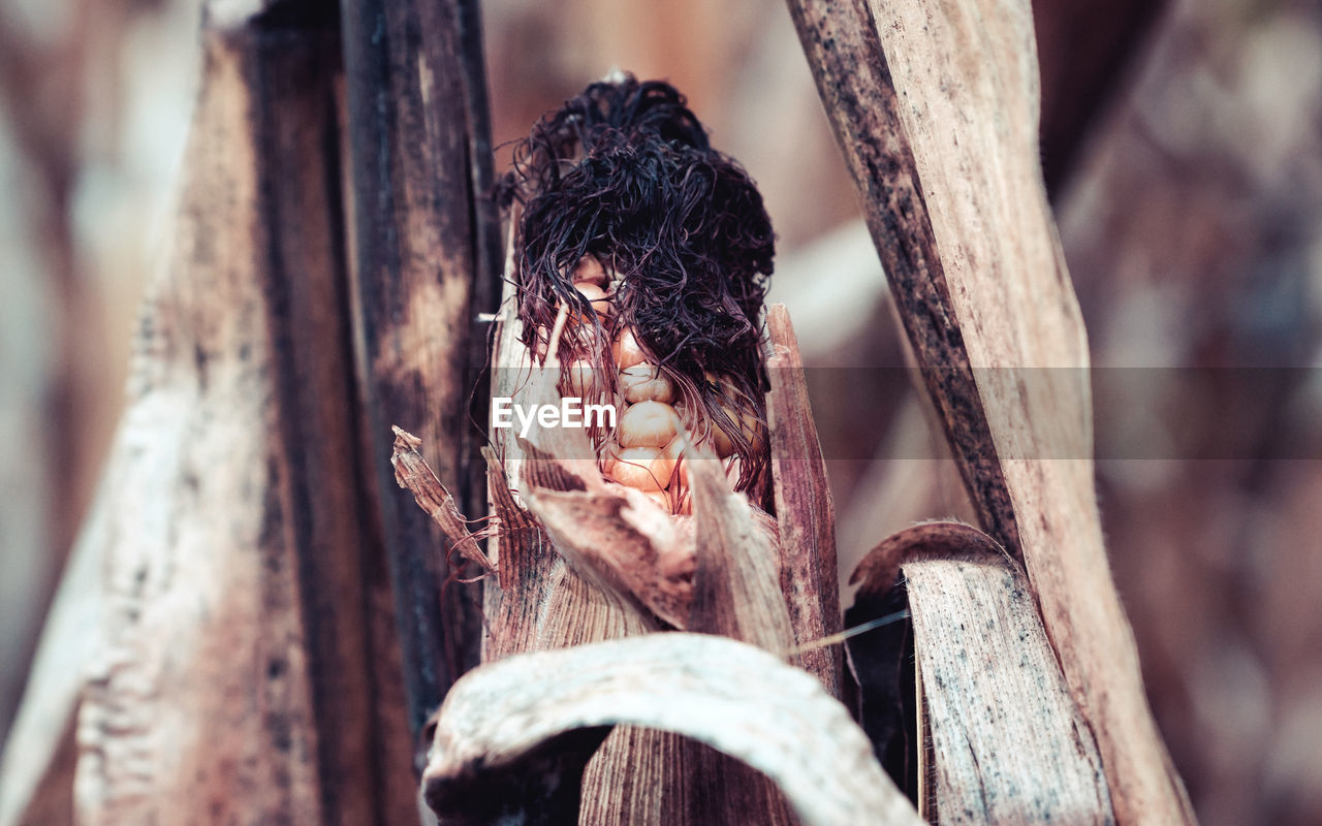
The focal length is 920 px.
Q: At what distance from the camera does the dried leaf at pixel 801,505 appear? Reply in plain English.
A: I'd estimate 17.1 centimeters.
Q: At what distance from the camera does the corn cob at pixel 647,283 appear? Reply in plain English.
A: I'd estimate 18.8 centimeters.
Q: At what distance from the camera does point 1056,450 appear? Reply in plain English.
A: I'd estimate 15.7 centimeters.
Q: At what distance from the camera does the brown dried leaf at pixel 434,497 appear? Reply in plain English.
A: I'd estimate 18.0 centimeters.
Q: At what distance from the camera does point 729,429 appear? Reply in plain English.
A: I'd estimate 18.7 centimeters.
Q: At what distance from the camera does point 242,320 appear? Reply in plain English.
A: I'd estimate 26.7 centimeters.
